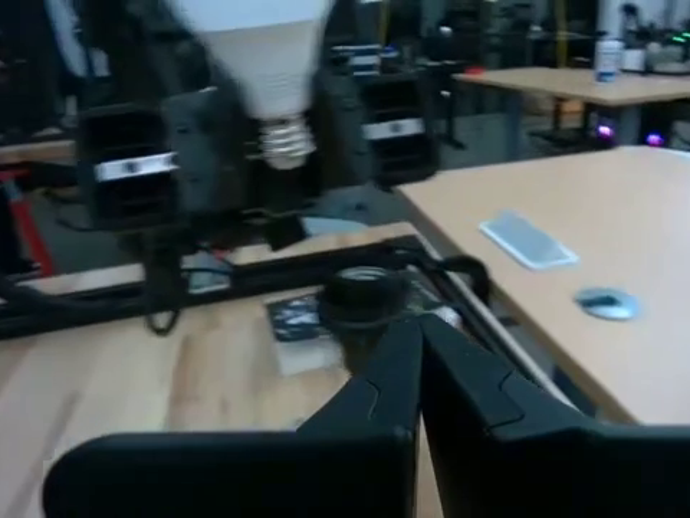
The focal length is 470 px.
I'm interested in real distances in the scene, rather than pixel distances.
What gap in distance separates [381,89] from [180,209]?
0.123 m

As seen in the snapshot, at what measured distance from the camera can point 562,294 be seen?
1.915 ft

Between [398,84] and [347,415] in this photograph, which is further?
[398,84]

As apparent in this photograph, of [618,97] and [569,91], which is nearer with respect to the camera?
[618,97]

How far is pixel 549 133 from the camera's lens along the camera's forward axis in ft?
11.303

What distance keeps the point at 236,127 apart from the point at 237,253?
594mm

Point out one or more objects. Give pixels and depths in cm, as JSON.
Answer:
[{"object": "socket", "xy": [362, 294], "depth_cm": 22.0}]

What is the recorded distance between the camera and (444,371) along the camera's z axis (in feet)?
0.262

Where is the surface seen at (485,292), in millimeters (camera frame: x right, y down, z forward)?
(185, 44, 601)

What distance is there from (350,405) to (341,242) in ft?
2.437

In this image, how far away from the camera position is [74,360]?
575 millimetres

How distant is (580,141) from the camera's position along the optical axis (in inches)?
124.82

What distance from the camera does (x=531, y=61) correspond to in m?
3.630

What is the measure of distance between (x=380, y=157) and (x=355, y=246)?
0.538 metres

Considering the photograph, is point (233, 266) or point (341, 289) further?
point (233, 266)

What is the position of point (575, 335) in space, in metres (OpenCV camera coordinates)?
(0.259, 0.086, 0.504)

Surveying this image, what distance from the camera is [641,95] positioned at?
1980 mm

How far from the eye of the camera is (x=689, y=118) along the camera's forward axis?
7.974ft
